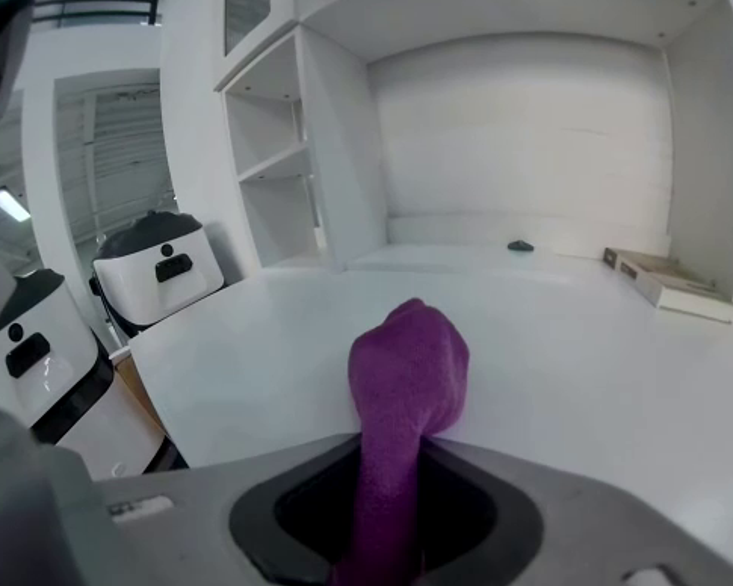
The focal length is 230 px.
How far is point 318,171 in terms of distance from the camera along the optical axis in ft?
1.283

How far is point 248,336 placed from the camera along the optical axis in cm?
27.2

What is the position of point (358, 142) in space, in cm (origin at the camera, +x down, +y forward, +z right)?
(-33.4, 47.3, -2.3)

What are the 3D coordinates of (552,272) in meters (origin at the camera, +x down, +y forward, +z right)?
(-0.038, 0.275, 0.271)

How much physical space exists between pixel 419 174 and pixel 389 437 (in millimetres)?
580

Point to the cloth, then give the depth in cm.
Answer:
(408, 373), 10.0 cm

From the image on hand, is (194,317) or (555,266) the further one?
(194,317)

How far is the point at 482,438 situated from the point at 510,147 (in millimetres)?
551

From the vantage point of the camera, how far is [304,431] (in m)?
0.130

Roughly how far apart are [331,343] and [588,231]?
0.542 meters

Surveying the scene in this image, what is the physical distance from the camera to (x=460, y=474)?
5.6cm

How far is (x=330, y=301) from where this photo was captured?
0.331m

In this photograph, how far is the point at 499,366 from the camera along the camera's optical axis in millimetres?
151

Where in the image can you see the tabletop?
[617,388]

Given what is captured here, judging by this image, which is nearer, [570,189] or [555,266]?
[555,266]

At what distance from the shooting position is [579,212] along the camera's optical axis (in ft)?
1.170

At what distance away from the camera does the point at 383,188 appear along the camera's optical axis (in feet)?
1.888

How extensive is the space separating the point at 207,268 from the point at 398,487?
3.912 ft

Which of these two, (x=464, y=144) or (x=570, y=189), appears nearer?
(x=570, y=189)
